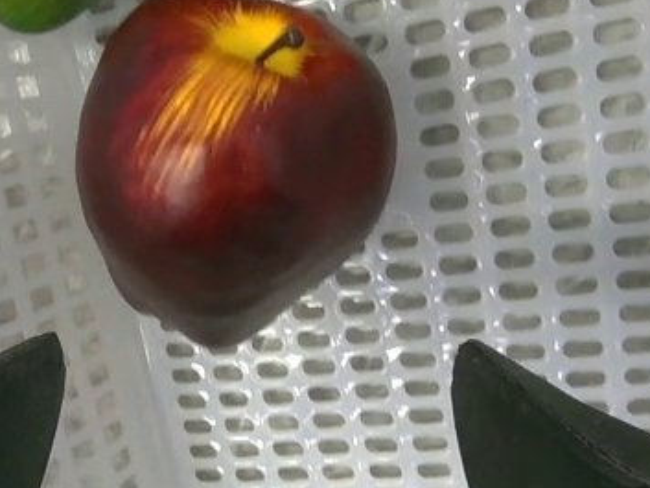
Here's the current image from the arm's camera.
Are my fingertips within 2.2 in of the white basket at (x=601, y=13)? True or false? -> false
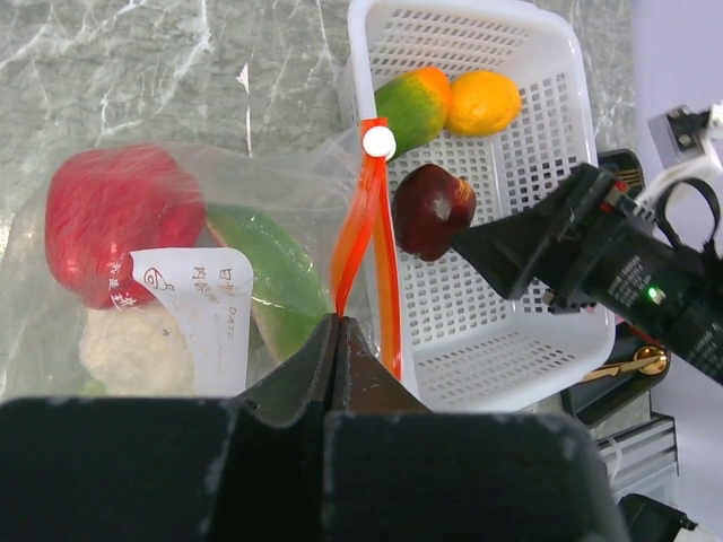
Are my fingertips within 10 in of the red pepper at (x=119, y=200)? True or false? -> true
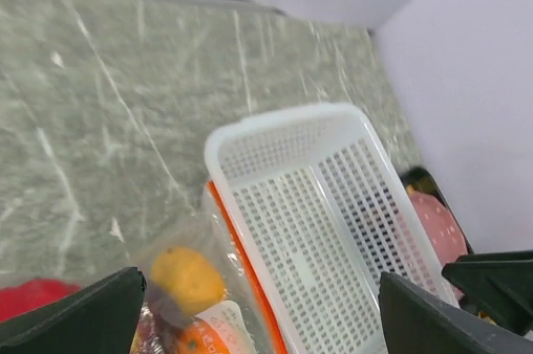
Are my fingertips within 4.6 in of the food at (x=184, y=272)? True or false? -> false
